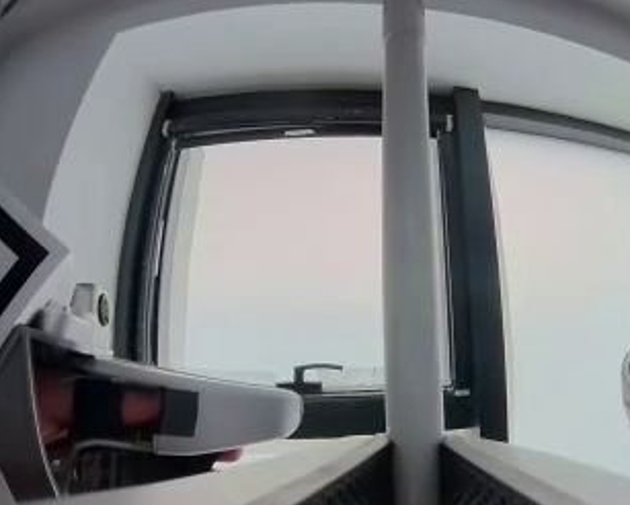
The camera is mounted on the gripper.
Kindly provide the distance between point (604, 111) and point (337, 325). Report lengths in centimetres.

108.8

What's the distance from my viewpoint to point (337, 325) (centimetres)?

79.2

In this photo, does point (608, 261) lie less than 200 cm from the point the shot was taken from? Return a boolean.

true

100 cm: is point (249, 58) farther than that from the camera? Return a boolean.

false

